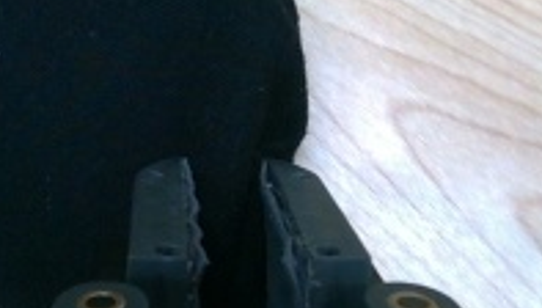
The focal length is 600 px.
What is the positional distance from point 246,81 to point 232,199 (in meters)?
0.02

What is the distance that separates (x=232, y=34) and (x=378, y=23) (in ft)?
0.12

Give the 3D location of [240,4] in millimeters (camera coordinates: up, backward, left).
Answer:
(26, -105, 6)

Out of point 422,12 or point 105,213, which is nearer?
point 105,213

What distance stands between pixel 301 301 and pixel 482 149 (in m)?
0.06

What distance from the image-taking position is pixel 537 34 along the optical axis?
128 millimetres

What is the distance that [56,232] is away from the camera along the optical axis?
97 millimetres

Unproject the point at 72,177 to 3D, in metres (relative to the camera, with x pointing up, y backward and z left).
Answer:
(-0.004, -0.100, 0.034)

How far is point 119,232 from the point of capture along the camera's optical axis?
0.10m

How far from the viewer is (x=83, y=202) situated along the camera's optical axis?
0.322ft

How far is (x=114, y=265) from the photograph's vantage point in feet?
0.31

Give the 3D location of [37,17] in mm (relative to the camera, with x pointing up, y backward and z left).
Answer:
(26, -109, 44)

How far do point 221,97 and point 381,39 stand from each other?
4.3 cm

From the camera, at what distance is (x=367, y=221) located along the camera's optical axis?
119 mm

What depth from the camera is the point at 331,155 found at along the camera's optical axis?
0.399ft

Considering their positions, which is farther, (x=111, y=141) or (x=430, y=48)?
(x=430, y=48)

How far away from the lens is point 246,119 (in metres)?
0.10

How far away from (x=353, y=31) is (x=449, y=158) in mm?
32

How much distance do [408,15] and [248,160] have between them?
0.05m

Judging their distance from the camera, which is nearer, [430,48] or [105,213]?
[105,213]

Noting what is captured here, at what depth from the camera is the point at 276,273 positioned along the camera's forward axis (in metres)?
0.09
